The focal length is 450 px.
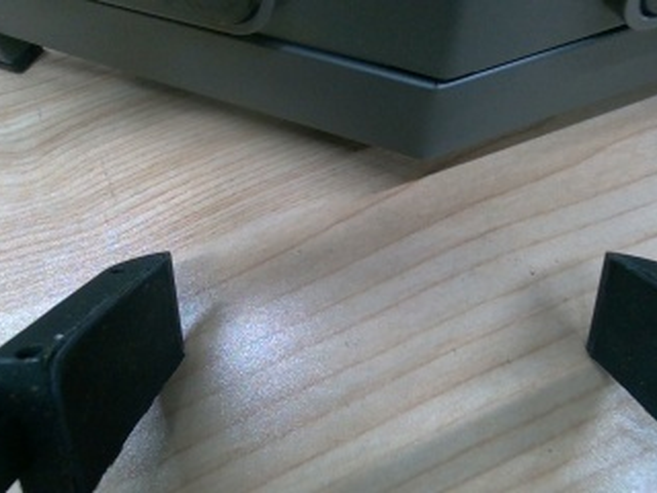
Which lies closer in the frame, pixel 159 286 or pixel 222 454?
pixel 159 286

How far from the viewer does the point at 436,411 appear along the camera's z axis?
0.121 metres

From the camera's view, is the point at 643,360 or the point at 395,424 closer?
the point at 643,360

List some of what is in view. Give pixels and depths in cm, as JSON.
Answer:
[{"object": "wooden table", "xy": [335, 257], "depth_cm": 14.3}]

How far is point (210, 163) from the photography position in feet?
0.526

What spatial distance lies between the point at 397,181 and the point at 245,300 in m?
0.067

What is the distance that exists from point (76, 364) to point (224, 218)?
9.1cm

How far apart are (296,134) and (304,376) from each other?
89 millimetres

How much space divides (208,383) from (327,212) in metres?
0.065

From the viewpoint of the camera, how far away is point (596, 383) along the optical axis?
0.125 metres

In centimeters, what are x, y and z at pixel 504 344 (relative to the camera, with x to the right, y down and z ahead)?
(5.1, 2.9, 12.9)

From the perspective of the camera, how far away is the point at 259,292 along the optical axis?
0.138 metres

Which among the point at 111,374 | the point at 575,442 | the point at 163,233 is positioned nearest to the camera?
the point at 111,374

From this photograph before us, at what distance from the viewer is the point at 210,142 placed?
16.5 cm

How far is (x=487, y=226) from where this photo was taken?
148 millimetres

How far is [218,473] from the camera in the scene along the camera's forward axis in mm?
115

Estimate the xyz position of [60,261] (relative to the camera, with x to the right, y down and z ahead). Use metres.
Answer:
(-0.086, 0.005, 0.144)

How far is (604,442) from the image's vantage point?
0.380 ft
